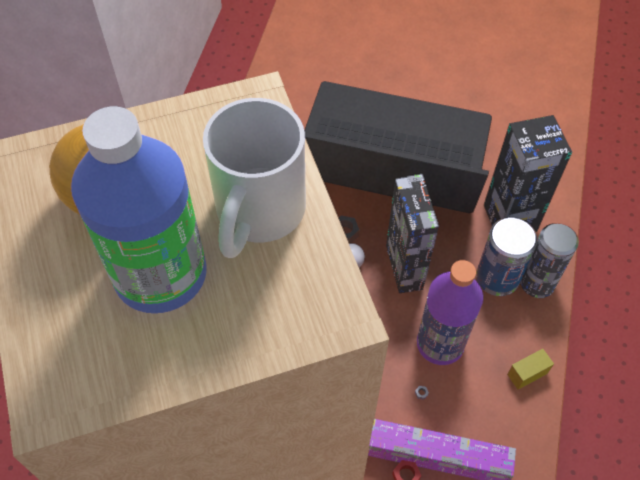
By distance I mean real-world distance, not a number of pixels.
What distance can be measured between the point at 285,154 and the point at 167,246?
0.139m

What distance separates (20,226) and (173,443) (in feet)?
0.646

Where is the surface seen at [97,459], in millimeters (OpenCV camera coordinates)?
(-155, 153, 558)

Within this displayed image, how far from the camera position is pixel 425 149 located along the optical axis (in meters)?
1.330

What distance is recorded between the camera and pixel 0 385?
6.657 ft

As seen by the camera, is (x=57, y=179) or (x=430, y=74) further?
(x=430, y=74)

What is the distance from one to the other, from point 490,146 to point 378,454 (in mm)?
568

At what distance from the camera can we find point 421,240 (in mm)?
1078

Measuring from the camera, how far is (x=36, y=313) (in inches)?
22.05

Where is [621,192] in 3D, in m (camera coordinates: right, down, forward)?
(0.882, -0.139, 2.346)

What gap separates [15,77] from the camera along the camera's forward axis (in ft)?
6.931

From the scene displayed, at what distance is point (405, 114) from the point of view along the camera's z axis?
1.370 m

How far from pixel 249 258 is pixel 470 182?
61.7 cm

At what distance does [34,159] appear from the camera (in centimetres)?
63.0

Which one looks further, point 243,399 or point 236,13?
point 236,13

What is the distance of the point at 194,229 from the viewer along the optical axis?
0.523 metres

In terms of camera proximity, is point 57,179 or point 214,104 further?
point 214,104
